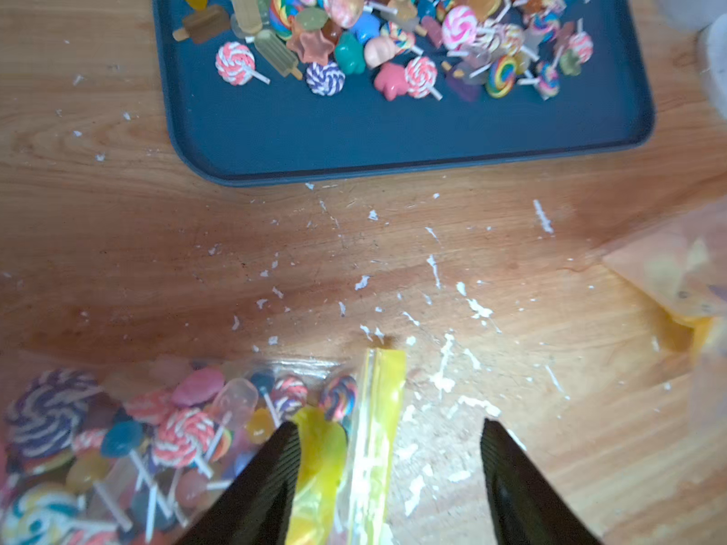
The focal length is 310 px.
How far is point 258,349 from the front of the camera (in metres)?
0.193

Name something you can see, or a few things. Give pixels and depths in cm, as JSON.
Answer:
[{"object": "candies", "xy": [181, 436], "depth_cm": 15.3}]

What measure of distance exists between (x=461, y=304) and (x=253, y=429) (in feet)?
0.485

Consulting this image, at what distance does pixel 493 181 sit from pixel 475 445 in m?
0.181

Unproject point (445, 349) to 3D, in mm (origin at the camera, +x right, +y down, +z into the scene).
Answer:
(58, 50, 211)

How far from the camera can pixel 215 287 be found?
193mm

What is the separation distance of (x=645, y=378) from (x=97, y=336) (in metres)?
0.384

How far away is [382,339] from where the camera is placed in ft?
0.673

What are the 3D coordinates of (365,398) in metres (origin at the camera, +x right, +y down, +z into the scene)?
(0.002, 0.071, 0.186)

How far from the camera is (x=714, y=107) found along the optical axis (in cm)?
27.8

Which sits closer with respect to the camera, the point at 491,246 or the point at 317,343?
the point at 317,343

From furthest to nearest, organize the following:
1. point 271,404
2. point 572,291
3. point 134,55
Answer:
point 572,291, point 134,55, point 271,404

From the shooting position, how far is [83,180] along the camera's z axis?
18.7cm

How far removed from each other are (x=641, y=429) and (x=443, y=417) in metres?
0.171

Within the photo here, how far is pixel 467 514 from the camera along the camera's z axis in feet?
0.666

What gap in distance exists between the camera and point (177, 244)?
192 mm

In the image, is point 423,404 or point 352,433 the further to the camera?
point 423,404

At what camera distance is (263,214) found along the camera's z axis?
20.1 cm
